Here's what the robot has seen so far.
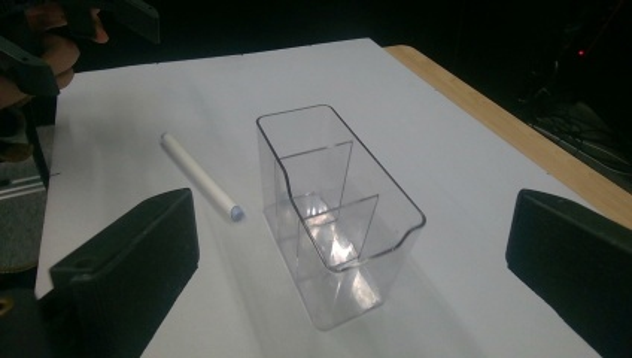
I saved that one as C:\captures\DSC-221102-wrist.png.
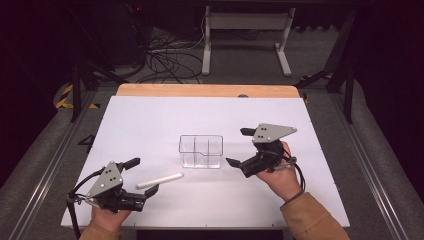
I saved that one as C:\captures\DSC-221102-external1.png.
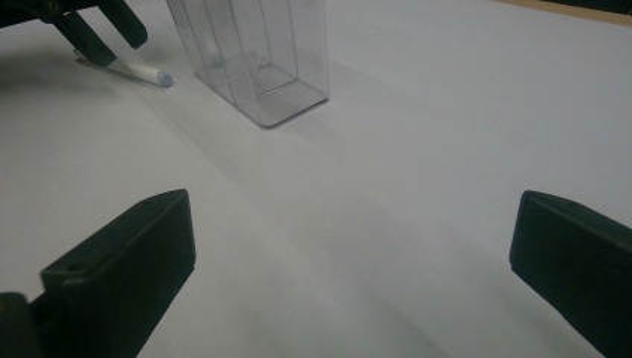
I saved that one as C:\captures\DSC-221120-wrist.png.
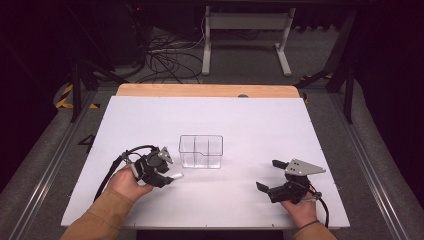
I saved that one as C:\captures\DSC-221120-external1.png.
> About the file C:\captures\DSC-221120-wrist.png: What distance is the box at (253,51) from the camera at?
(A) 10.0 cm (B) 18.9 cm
B
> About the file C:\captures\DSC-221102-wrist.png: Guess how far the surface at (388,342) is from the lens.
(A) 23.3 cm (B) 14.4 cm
A
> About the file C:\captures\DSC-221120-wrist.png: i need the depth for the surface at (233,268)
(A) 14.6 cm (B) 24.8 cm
A
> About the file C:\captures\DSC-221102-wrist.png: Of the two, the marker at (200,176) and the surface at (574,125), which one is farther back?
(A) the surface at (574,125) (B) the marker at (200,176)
A
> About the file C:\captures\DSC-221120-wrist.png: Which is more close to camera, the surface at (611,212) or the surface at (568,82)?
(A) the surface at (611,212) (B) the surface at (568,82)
A
